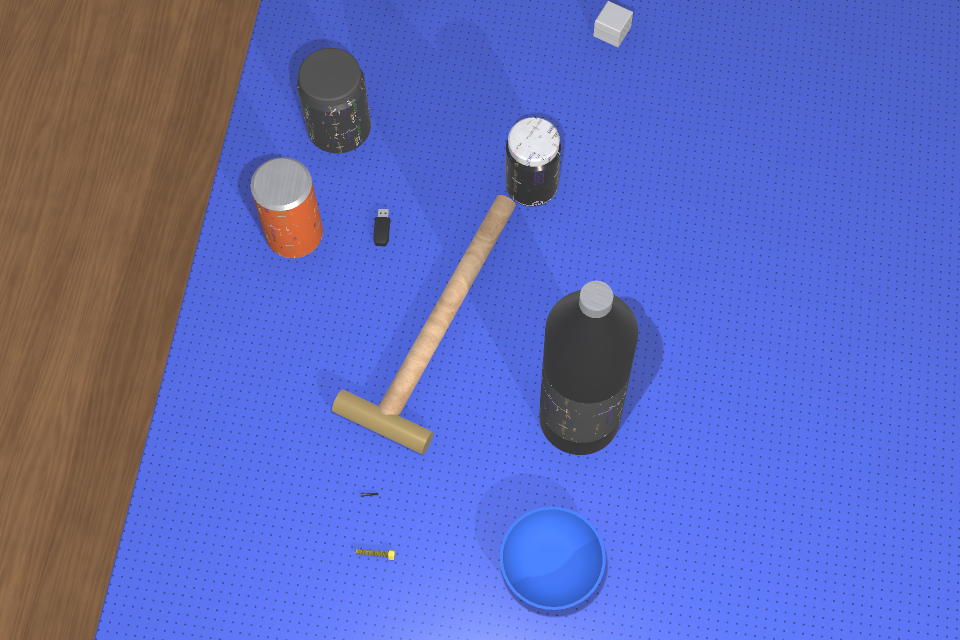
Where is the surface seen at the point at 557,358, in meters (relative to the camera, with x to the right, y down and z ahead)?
(0.073, 0.036, 1.417)

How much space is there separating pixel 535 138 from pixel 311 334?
0.330 metres

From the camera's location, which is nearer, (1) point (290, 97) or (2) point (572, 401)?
(2) point (572, 401)

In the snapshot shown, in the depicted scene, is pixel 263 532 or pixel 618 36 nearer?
pixel 263 532

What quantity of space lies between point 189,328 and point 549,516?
0.458m

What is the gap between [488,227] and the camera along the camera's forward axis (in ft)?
5.605

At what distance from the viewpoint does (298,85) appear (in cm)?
170.2

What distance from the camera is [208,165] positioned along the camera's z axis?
8.980 ft

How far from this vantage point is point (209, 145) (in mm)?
2754

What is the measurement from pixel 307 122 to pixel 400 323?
0.261m

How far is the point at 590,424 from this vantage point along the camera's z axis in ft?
5.042

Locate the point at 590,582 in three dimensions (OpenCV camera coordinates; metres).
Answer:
(0.113, 0.269, 1.549)

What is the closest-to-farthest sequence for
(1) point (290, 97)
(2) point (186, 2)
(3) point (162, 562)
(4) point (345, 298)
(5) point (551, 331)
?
1. (5) point (551, 331)
2. (3) point (162, 562)
3. (4) point (345, 298)
4. (1) point (290, 97)
5. (2) point (186, 2)

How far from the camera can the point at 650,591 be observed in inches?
61.49

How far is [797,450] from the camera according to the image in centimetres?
162.3

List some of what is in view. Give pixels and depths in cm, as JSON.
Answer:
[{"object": "jar", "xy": [334, 100], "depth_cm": 167.4}]

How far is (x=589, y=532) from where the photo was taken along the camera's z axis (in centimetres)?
156.2

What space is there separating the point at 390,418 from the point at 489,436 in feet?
0.359
